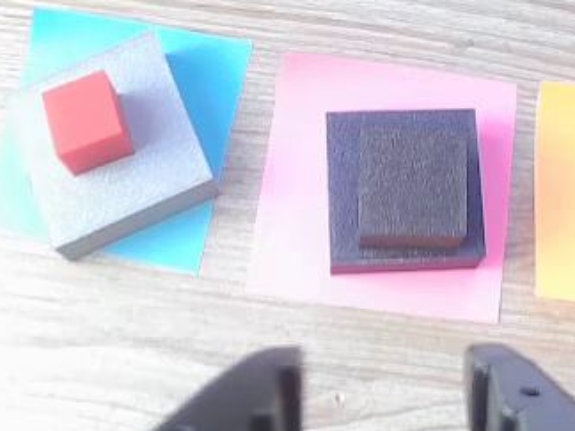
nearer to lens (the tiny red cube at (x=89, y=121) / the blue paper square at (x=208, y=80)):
The tiny red cube.
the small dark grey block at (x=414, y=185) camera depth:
30.9 cm.
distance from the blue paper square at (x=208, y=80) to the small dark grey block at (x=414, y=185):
11.2 cm.
